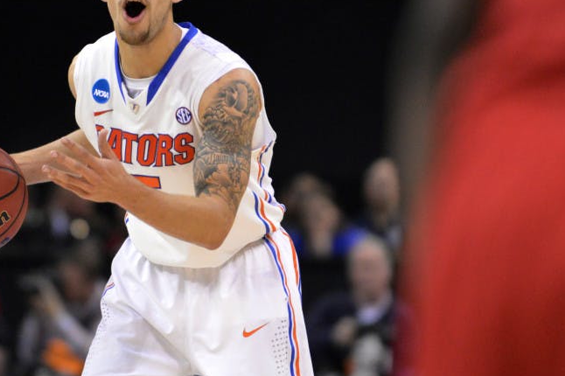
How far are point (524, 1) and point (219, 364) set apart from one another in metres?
5.86

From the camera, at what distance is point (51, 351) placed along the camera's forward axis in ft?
58.7

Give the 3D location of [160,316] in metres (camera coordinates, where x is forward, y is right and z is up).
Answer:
(9.32, -0.44, -0.46)

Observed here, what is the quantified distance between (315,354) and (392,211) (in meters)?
2.68

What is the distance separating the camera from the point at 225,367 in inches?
358

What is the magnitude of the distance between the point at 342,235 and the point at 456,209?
16671 millimetres

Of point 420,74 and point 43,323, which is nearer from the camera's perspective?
point 420,74

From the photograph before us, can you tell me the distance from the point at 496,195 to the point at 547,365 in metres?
0.26

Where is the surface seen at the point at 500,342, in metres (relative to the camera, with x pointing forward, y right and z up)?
(3.22, 0.27, -0.19)

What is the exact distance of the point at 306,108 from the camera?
910 inches

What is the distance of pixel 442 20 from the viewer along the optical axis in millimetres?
3395

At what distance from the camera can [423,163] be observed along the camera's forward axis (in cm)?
337

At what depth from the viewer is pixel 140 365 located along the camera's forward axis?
30.5ft

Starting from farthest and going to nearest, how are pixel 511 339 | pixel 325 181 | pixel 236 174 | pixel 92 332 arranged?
pixel 325 181 > pixel 92 332 > pixel 236 174 > pixel 511 339

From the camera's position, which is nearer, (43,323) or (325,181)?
(43,323)

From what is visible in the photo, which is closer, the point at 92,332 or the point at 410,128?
the point at 410,128

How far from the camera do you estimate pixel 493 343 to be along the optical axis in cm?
323

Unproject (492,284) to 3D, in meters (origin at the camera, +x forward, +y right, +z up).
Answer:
(3.25, 0.27, -0.12)

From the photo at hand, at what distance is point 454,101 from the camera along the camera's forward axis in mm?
3398

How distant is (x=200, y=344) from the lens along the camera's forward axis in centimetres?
921

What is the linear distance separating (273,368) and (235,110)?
0.92 meters

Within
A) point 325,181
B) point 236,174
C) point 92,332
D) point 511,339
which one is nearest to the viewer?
point 511,339

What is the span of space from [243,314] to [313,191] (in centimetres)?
1109
